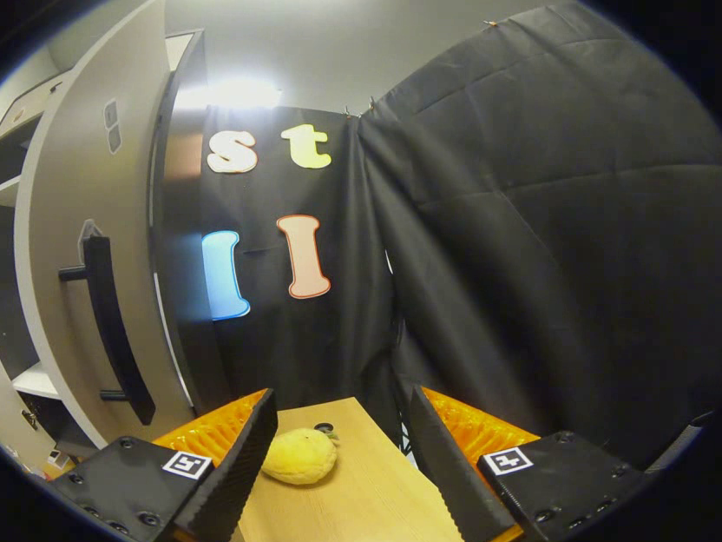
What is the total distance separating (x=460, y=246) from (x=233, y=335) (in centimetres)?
72.0

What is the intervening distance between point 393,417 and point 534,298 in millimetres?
805

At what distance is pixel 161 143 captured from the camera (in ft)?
0.855

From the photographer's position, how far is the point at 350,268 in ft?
3.313

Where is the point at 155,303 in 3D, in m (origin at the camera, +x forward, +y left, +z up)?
(0.281, 0.261, -0.047)

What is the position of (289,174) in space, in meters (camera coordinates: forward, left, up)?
(0.957, 0.263, 0.414)

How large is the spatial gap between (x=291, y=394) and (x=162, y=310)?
0.672 metres

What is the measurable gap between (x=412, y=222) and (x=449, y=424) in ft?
2.871

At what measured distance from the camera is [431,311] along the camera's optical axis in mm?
826

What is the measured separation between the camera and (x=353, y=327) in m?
0.973

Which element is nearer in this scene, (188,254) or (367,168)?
(188,254)

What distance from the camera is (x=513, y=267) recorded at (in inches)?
23.51

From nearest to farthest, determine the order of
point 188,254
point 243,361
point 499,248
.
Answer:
point 188,254 → point 499,248 → point 243,361

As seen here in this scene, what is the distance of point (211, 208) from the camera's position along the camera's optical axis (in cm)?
76.9

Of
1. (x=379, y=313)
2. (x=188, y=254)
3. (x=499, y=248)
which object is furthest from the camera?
(x=379, y=313)

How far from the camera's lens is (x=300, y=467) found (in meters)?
0.428

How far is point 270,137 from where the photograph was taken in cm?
94.9

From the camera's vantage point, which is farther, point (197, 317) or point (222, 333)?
point (222, 333)

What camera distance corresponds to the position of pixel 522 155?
53.0 centimetres

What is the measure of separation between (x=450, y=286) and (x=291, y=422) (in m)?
0.659

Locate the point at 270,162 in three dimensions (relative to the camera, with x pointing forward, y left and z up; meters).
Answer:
(0.926, 0.333, 0.462)

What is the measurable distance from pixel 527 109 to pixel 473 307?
62.0cm

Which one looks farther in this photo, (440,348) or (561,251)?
(440,348)
